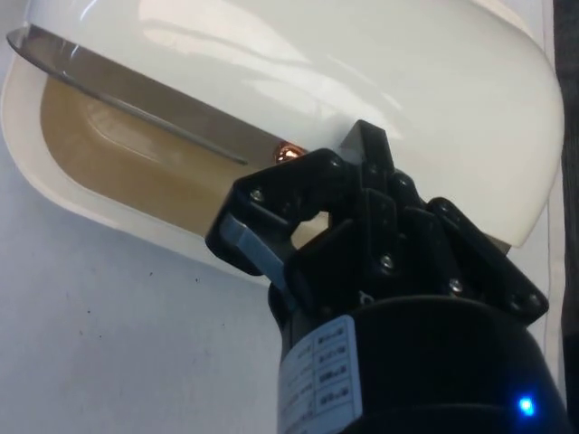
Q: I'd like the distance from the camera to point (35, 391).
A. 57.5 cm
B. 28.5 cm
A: A.
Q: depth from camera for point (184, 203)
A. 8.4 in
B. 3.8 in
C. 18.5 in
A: C.
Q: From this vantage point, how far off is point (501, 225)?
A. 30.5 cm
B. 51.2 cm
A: A.
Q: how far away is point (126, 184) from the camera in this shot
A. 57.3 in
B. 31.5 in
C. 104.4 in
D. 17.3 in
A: D.
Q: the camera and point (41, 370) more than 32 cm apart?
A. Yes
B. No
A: A.
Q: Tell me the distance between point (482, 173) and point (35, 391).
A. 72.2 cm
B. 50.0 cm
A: B.
